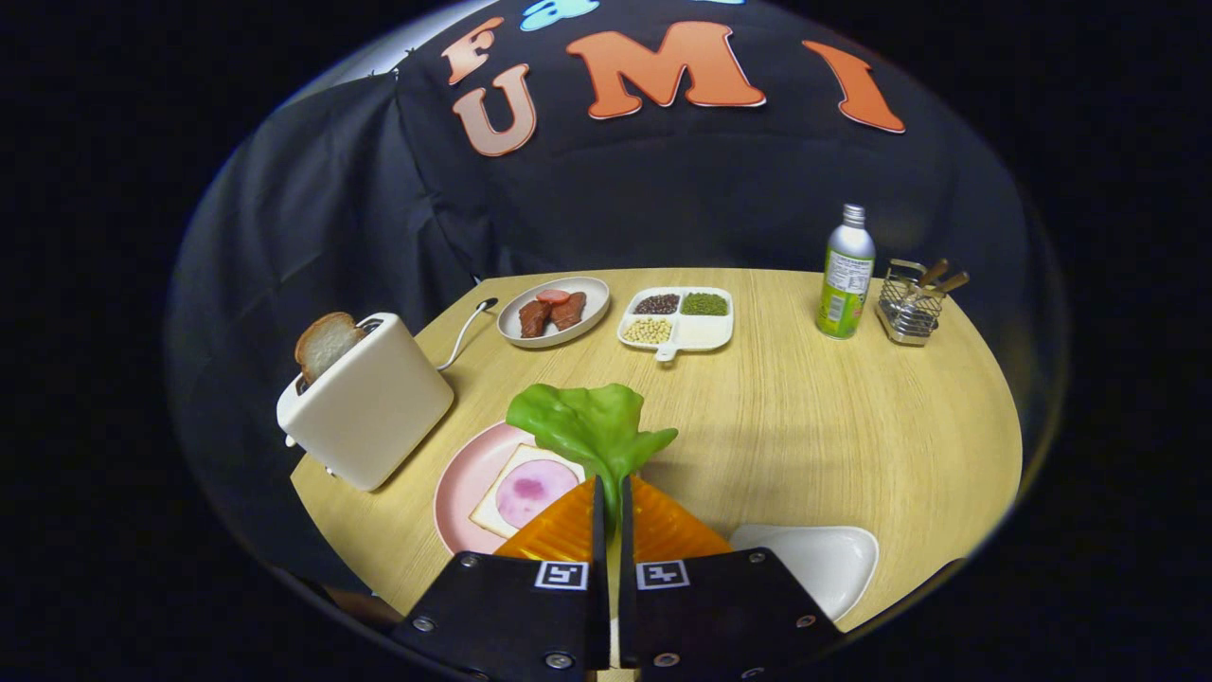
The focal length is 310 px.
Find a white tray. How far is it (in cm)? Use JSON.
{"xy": [701, 332], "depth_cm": 38.8}
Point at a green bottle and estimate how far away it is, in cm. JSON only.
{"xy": [852, 247], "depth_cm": 24.3}
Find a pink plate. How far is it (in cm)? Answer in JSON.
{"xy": [477, 462], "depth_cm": 27.7}
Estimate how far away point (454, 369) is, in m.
0.471
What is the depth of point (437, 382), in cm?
36.2
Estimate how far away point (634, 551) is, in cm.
7.8
